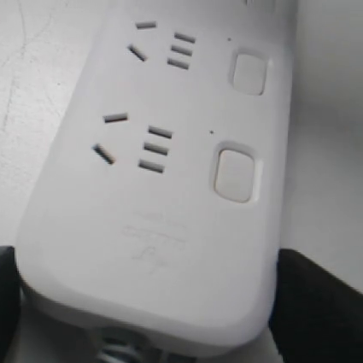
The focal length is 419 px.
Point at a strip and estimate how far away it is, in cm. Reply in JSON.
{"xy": [161, 206], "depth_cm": 10.5}
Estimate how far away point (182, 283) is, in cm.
9.8
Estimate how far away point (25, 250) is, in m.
0.097
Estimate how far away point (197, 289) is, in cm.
9.8
